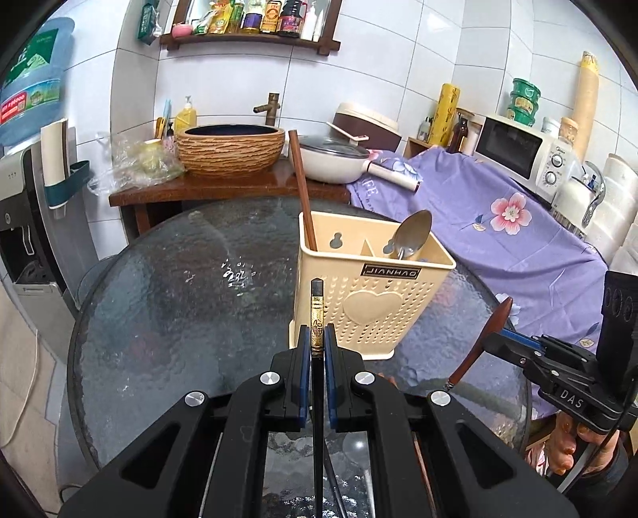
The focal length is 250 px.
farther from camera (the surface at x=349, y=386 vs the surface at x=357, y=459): The surface at x=357, y=459
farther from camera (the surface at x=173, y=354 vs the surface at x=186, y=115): The surface at x=186, y=115
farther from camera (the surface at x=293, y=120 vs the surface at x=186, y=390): The surface at x=293, y=120
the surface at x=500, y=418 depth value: 8.6 inches
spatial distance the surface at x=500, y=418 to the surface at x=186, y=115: 49.9 inches
